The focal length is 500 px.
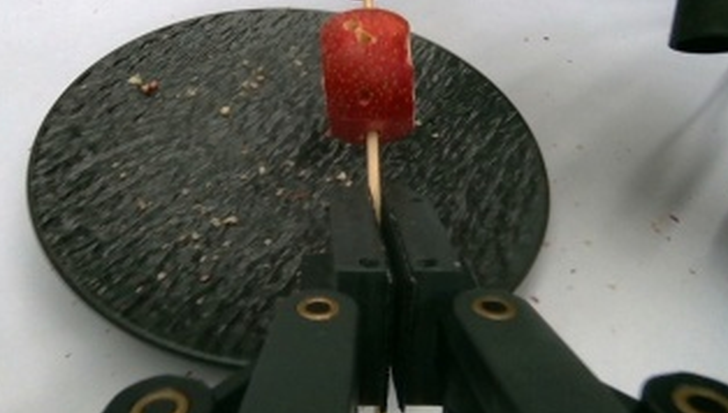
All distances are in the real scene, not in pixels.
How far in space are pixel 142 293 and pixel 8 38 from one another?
0.685ft

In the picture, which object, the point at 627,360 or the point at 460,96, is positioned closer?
the point at 627,360

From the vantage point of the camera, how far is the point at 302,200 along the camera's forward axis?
0.668 feet

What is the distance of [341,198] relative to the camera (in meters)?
0.104

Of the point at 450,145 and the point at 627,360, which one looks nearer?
the point at 627,360

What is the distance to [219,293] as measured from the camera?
16.4 cm

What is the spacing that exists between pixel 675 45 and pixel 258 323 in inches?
6.64

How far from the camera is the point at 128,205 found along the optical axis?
0.183m

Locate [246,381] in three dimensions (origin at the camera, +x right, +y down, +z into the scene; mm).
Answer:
(-16, 24, 68)

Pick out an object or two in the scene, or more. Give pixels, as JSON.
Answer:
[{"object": "thin skewer", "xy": [372, 170]}]

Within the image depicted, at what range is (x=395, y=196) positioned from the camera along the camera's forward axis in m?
0.105

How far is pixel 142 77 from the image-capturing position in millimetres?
230

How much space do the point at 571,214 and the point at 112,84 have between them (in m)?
0.216

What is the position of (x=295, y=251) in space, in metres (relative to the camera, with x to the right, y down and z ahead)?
(-0.026, 0.017, 0.185)

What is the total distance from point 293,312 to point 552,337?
0.035m

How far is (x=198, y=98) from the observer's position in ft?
0.763

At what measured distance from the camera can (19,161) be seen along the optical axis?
0.208 meters
